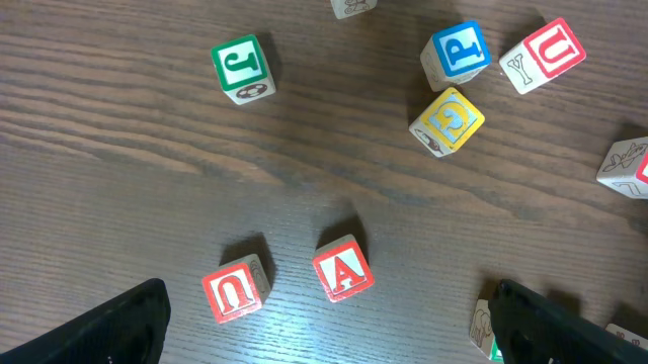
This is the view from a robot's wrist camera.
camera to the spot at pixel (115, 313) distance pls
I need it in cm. 7.5 cm
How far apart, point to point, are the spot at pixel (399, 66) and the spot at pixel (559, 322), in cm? 19.8 cm
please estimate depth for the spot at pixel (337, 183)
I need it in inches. 9.1 in
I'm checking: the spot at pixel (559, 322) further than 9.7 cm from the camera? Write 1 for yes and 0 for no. 0
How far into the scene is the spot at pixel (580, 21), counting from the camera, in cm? 23.1 cm
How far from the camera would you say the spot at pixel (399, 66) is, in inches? 9.1 in
